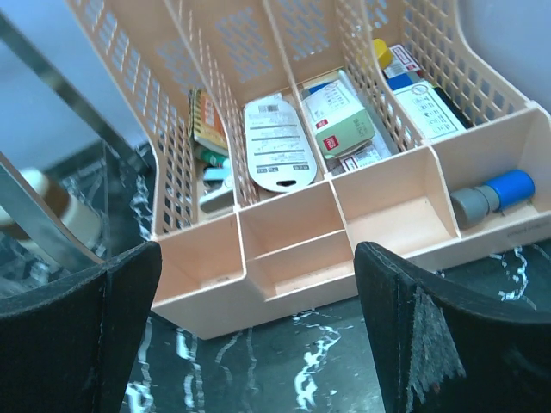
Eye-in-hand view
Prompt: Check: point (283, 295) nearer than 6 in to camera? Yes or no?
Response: no

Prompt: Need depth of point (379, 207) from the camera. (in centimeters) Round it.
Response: Depth: 31 cm.

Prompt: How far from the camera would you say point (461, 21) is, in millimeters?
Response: 346 mm or so.

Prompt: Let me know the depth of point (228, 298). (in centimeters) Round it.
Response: Roughly 26 cm from the viewpoint.

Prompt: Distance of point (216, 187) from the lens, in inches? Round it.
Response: It's 16 in away.

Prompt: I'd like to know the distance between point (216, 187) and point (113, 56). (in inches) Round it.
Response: They're about 7 in apart.

